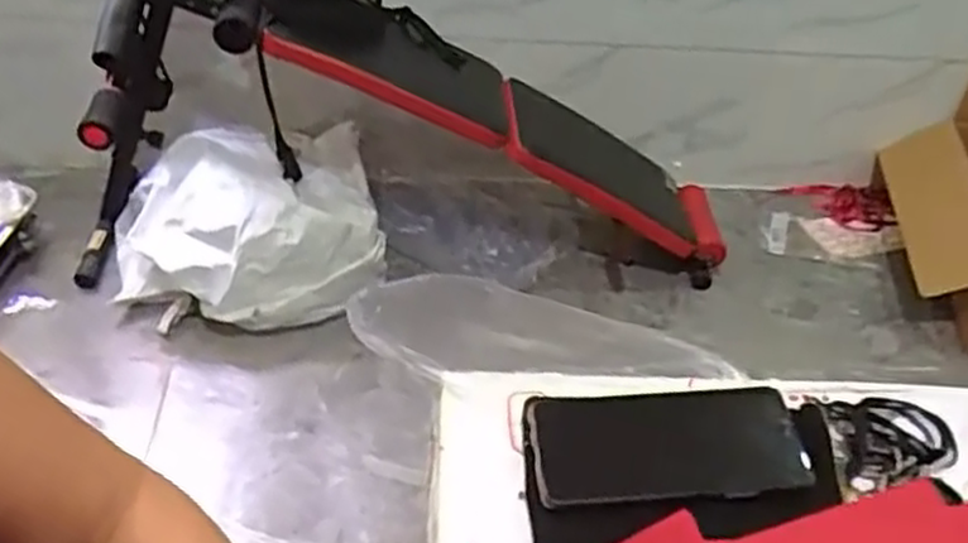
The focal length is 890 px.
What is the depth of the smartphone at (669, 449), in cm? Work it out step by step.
Edges: (531, 453), (799, 438)
Actual size across the line of sight: about 16.7 cm
Apparent size = sqrt((799 - 531)^2 + (453 - 438)^2) = 268 px
Depth = focal length * actual size / apparent size = 890 * 16.7 / 268 = 55.5 cm
